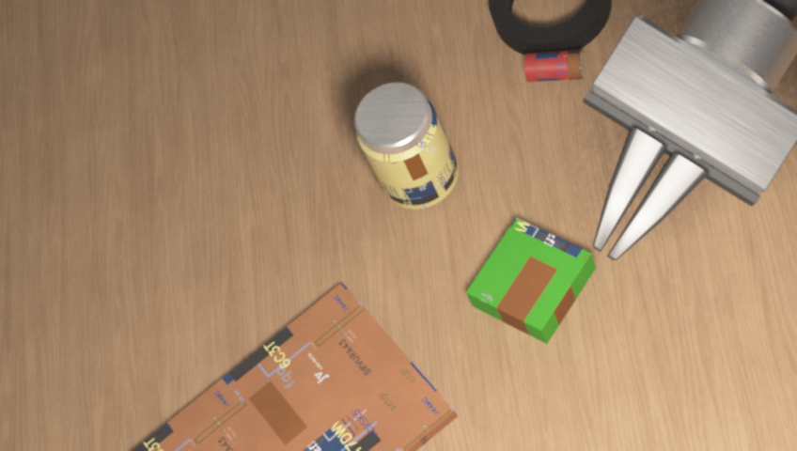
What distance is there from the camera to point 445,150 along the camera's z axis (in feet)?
4.763

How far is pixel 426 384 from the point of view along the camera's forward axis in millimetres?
1395

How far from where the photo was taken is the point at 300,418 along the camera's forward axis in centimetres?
140.9

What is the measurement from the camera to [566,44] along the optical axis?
151.7 cm

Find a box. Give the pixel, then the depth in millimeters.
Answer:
(531, 280), 1398 millimeters

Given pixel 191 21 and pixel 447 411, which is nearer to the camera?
pixel 447 411

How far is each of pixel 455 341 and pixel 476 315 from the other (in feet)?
0.095

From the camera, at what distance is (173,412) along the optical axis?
1.457 meters

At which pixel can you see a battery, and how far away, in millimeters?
[554, 66], 1500 millimeters

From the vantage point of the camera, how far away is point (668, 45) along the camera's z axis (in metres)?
1.093

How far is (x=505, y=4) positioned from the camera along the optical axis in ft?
5.068

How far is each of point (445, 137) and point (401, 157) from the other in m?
0.055

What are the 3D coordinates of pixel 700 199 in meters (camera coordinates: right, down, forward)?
(0.255, -0.022, 1.427)

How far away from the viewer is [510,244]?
4.655ft

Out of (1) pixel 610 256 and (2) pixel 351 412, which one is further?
(2) pixel 351 412

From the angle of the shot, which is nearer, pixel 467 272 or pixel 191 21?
pixel 467 272

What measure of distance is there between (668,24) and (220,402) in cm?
52.1

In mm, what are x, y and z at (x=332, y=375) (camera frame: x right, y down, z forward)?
(-56, 126, 1421)

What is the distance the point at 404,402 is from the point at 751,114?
0.435 meters
